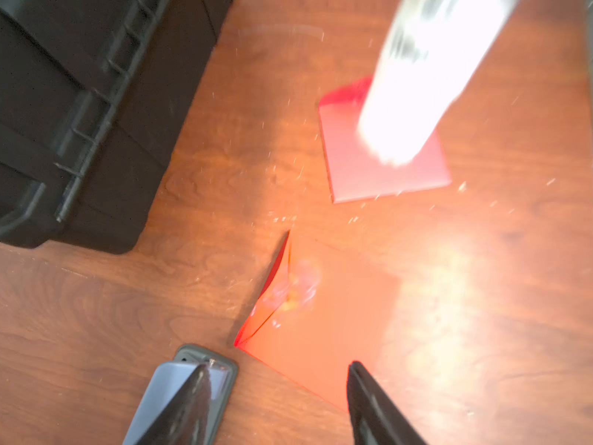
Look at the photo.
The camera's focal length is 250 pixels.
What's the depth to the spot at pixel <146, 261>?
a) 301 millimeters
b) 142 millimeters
a
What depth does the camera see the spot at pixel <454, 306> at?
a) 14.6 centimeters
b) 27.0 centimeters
b
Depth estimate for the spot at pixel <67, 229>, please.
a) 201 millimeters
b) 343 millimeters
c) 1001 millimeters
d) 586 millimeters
a
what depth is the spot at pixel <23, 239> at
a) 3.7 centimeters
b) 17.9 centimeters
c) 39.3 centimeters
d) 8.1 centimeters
b
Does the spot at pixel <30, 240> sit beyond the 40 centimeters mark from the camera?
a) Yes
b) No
b
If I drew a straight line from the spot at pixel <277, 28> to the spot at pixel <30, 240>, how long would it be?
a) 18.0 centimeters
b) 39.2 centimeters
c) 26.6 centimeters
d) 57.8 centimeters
b
